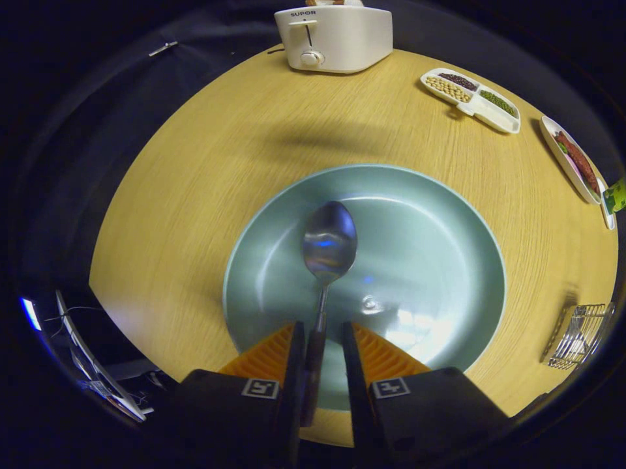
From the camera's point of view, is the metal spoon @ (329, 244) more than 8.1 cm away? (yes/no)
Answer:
yes
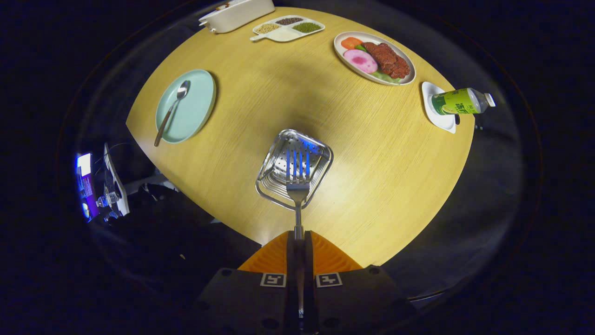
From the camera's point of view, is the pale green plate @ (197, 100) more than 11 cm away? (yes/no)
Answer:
yes
